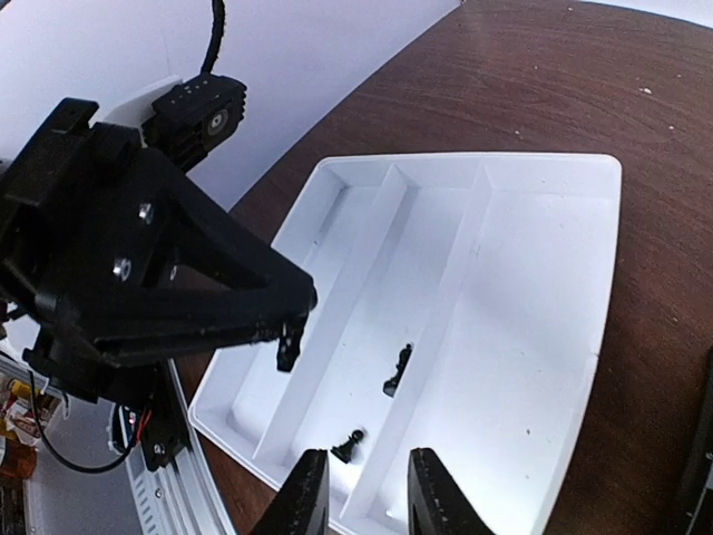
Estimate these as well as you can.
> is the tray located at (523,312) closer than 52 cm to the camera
Yes
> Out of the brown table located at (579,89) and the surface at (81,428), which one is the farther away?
surface at (81,428)
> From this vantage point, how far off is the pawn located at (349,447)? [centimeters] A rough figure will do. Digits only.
23
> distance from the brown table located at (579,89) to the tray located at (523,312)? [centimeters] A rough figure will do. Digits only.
24
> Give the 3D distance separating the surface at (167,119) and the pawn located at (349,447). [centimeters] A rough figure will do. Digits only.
22
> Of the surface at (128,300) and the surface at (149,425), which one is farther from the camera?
surface at (149,425)
